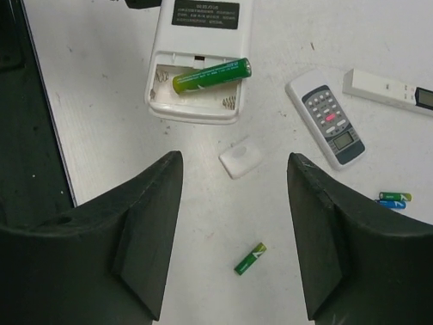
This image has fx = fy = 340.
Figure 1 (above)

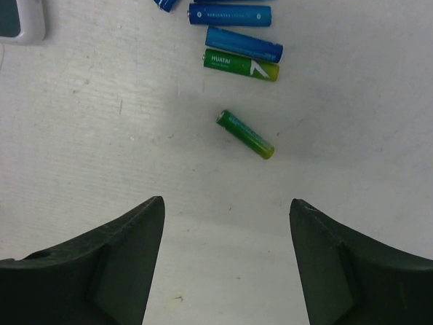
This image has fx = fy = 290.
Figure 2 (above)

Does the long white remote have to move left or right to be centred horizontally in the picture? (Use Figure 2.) right
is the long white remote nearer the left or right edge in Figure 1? right
